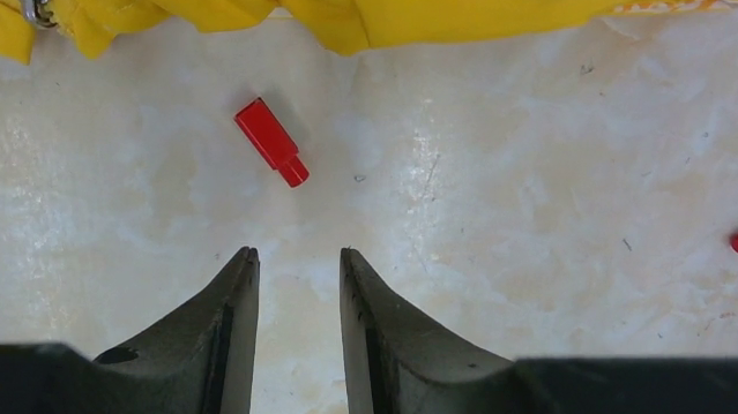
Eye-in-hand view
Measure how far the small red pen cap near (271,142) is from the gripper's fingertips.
4.9 cm
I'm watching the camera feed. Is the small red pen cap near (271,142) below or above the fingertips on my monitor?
above
